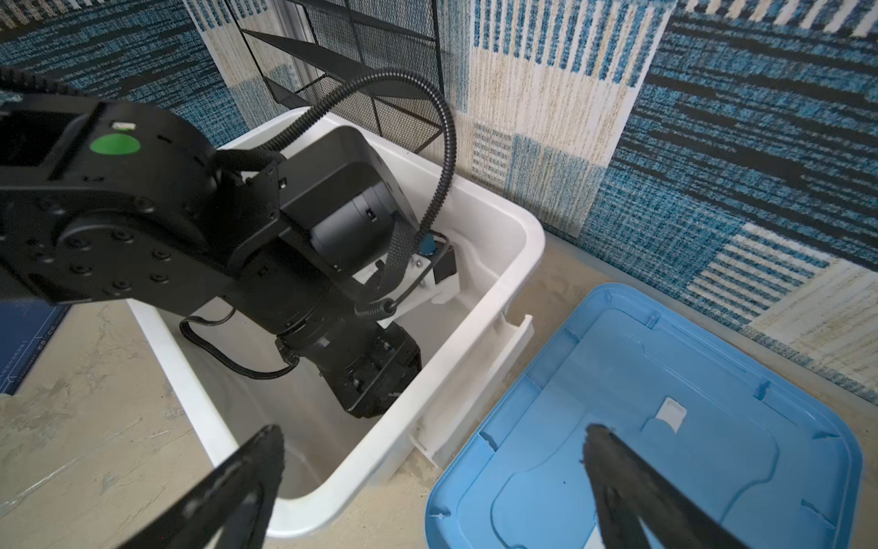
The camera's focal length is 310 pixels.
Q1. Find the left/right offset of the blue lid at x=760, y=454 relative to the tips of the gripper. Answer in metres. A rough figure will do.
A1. right: 0.30 metres

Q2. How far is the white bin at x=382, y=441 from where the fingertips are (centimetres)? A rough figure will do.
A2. 7 centimetres

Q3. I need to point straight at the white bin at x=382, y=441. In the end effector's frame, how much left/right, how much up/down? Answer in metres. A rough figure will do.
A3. left: 0.02 metres / down: 0.05 metres

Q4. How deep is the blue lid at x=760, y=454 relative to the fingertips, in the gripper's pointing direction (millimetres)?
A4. 113 millimetres

